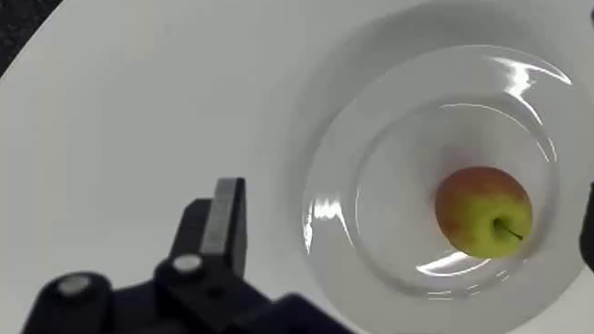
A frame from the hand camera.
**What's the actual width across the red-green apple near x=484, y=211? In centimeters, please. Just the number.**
6.8

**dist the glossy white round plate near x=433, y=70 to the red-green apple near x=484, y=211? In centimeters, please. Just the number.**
10.8

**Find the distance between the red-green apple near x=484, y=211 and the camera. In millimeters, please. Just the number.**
435

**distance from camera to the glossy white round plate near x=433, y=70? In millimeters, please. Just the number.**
458

